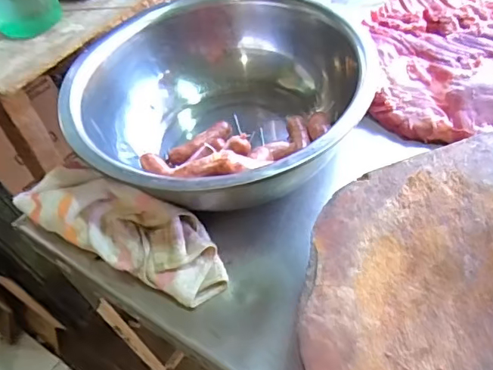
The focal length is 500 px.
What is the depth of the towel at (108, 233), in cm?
59.6
